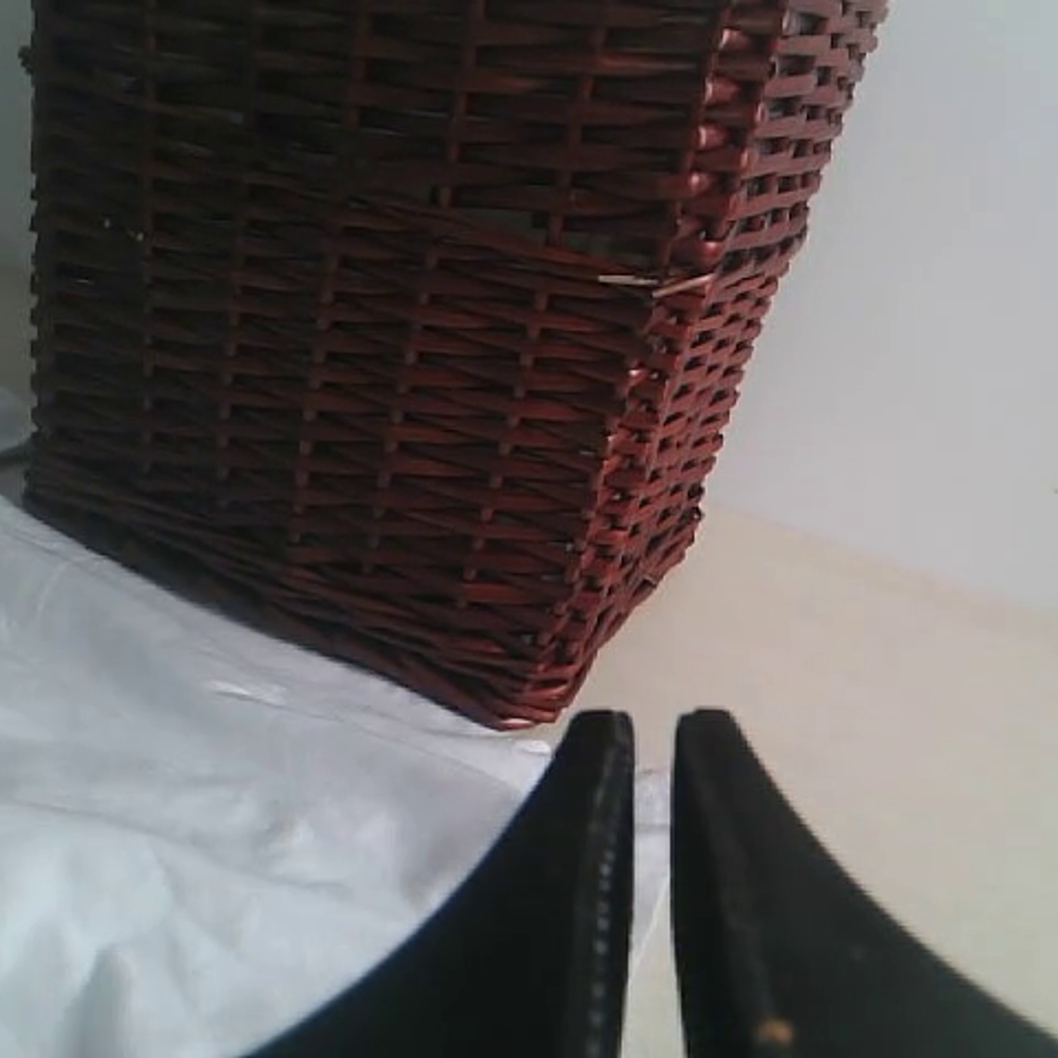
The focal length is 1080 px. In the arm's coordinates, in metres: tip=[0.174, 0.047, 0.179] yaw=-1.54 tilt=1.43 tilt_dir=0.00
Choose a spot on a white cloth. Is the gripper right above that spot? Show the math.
White cloth: at (203, 816)
Where the gripper would land: below the image
Error right in the image ≈ -0.104 m
Error up in the image ≈ 0.182 m
Image right, in the arm's axes = (cos(yaw), sin(yaw)) = (cos(-1.54), sin(-1.54)) = (0.031, -1.000)
Image up, in the arm's axes = (-sin(yaw), cos(yaw)) = (1.000, 0.031)
Move = error right · image right + error up · image up = -0.104 · (0.031, -1.000) + 0.182 · (1.000, 0.031) = (0.179, 0.110) m
Target = tip + move = (0.174, 0.047) + (0.179, 0.110) = (0.353, 0.157) m
Length of the move = √(0.179² + 0.110²) = 0.210 m
Lined up (within 0.02 m)? 0.210 ≥ 0.02, so no
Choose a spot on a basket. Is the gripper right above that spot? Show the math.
Basket: at (404, 276)
Where the gripper would land: below the image
Error right in the image ≈ -0.075 m
Error up in the image ≈ 0.292 m
Image right, in the arm's axes = (cos(yaw), sin(yaw)) = (cos(-1.54), sin(-1.54)) = (0.031, -1.000)
Image up, in the arm's axes = (-sin(yaw), cos(yaw)) = (1.000, 0.031)
Move = error right · image right + error up · image up = -0.075 · (0.031, -1.000) + 0.292 · (1.000, 0.031) = (0.290, 0.084) m
Target = tip + move = (0.174, 0.047) + (0.290, 0.084) = (0.464, 0.131) m
Length of the move = √(0.290² + 0.084²) = 0.302 m
Lined up (within 0.02 m)? 0.302 ≥ 0.02, so no
